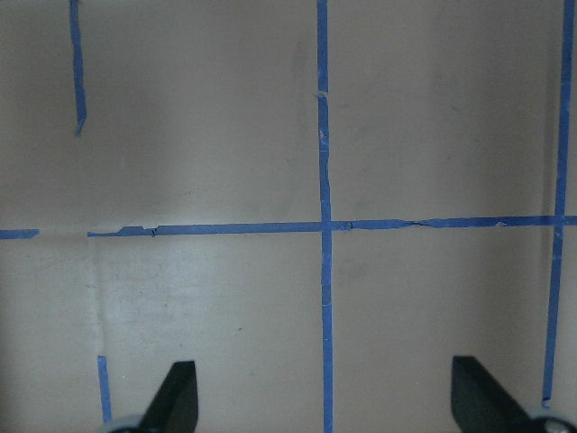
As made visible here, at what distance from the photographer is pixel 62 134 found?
42.7 centimetres

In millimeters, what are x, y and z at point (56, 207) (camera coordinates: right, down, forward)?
(-244, -9, 437)

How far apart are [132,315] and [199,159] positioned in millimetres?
184

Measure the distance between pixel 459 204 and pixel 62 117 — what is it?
0.413 meters

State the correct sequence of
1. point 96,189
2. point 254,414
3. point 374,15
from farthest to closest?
point 254,414 > point 96,189 > point 374,15

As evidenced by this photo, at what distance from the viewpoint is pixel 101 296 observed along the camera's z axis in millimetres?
450

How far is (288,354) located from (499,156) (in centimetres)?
30.1

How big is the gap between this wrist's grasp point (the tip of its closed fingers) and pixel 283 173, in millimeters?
287

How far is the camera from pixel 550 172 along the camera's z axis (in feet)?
1.386

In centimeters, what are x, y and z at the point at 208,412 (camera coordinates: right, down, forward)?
(-9.1, 21.8, 46.6)

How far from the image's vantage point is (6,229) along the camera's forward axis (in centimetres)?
44.2

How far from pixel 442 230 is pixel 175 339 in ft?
1.006

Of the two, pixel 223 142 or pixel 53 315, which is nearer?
pixel 223 142

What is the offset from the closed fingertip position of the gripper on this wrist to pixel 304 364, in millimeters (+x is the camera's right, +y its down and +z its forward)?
(3, 104, 296)

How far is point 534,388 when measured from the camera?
17.91 inches

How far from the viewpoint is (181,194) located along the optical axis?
43.3 centimetres

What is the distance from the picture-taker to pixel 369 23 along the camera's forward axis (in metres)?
0.406

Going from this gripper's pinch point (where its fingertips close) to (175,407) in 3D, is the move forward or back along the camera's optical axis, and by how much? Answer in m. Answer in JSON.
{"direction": "back", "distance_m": 0.041}

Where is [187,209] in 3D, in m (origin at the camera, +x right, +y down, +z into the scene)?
(-0.106, -0.007, 0.435)

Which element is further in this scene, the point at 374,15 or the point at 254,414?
the point at 254,414

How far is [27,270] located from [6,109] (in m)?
0.168

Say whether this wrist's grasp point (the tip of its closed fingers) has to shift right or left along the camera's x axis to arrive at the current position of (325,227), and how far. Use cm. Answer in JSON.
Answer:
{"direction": "right", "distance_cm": 2.4}

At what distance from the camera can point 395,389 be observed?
0.459 m

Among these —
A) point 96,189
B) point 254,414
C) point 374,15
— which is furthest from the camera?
point 254,414

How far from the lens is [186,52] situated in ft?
1.355

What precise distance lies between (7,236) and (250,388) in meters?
0.306
